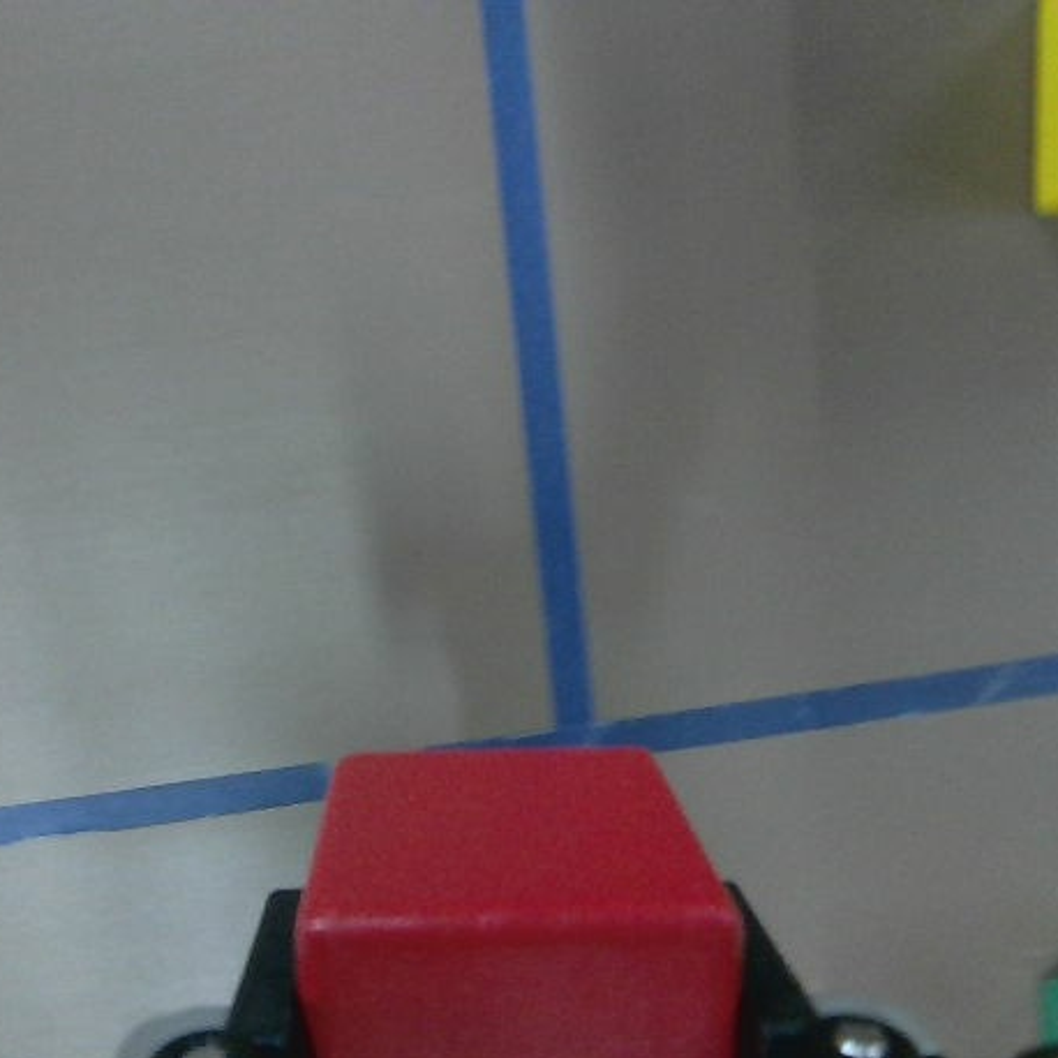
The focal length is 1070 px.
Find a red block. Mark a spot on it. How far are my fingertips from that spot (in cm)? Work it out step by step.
Where the fingertips would meet: pixel (498, 942), depth ≈ 16.0 cm
Red block: pixel (523, 927), depth ≈ 12.0 cm
Ahead = object depth − fingertip depth = 12.0 − 16.0 = -4.0 cm
Right of the fingertips ≈ 0.0 cm
Down from the fingertips ≈ -1.6 cm
Distance = √(ahead² + right² + down²) = √((-4.0)² + 0.0² + (-1.6)²) = 4.3 cm
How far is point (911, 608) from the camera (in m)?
0.258
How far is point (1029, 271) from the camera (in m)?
0.246
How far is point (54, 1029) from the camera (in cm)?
27.1
